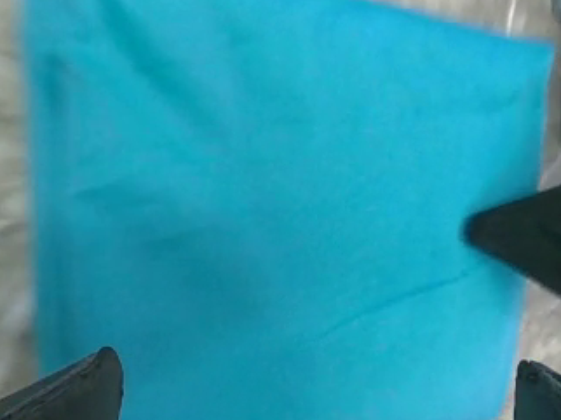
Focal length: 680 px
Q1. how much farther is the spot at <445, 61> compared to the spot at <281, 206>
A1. ~43mm.

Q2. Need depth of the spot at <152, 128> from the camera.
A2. ~243mm.

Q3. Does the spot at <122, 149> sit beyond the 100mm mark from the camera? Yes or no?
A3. Yes.

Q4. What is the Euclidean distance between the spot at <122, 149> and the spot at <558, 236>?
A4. ~181mm.

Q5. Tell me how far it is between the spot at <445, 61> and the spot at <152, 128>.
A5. ~141mm.

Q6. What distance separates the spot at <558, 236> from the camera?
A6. ~285mm.

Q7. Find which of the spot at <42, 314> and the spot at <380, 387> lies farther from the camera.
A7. The spot at <380, 387>.

